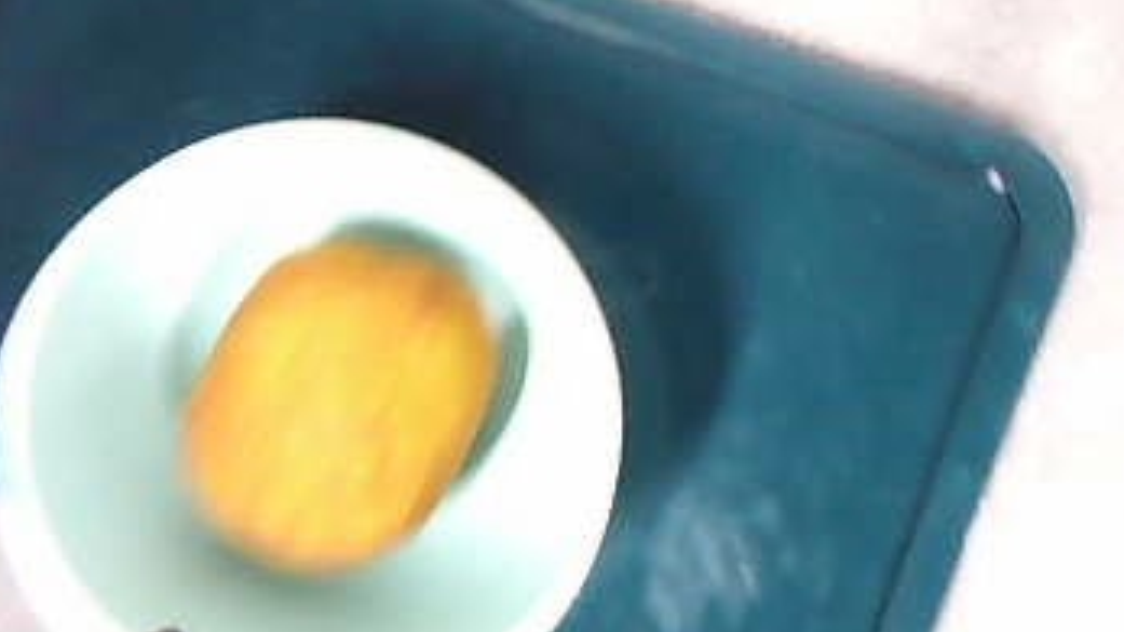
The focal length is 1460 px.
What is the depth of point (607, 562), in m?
0.34
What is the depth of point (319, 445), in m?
0.29
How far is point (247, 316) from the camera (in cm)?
29.9
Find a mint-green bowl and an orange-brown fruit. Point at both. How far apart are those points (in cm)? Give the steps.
Mint-green bowl: at (95, 523), depth ≈ 29.8 cm
Orange-brown fruit: at (338, 400), depth ≈ 29.4 cm
Gap in the image plane ≈ 5.6 cm
Depth gap = 29.8 - 29.4 = 0.4 cm
Total distance = sqrt(gap in the image plane^2 + depth gap^2) = sqrt(5.6^2 + 0.4^2) = 5.6 cm
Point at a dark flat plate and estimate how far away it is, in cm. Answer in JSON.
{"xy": [779, 296], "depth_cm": 33.8}
